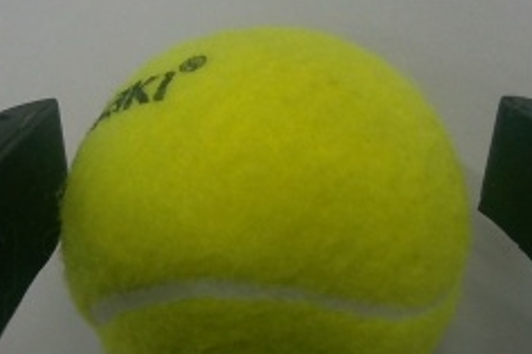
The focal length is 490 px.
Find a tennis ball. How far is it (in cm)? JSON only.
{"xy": [263, 211], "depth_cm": 5.6}
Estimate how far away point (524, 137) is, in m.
0.08
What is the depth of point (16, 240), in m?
0.08
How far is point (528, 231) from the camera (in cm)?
8.3
